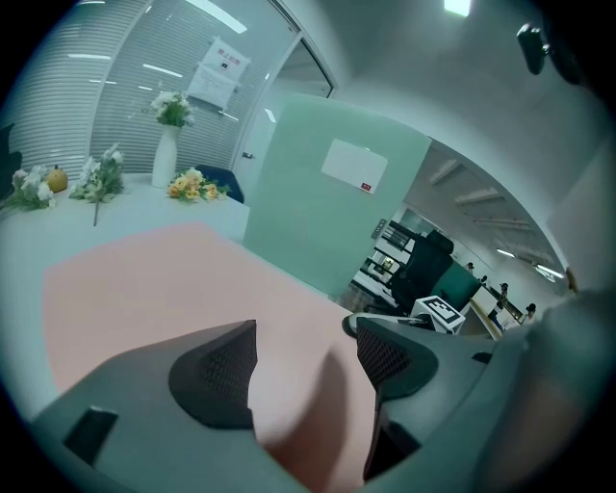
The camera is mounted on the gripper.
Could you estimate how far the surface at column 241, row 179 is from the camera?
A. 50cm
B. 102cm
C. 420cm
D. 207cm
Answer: D.
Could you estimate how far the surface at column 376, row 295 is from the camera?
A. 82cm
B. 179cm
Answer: B.
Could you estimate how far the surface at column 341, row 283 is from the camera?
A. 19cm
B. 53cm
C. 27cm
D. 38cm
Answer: C.
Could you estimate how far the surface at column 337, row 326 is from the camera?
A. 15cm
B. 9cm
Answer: A.
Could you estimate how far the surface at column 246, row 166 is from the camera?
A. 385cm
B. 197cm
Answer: B.
